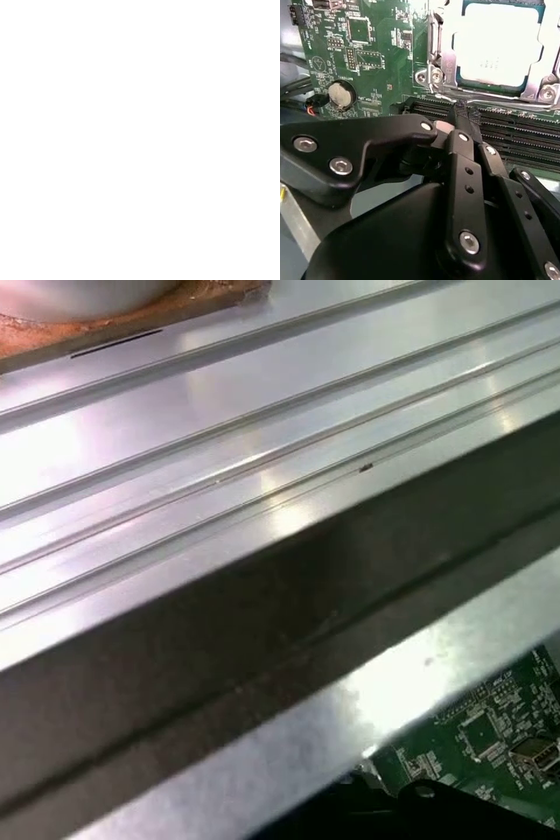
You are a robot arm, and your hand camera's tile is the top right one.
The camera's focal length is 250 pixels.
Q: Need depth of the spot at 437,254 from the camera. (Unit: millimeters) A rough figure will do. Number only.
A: 62
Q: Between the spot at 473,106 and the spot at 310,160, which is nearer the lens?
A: spot at 310,160
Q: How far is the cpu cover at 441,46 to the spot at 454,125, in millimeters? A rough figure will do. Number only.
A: 51
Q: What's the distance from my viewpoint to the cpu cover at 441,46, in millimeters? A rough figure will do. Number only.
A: 150
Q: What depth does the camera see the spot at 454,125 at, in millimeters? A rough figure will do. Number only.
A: 135
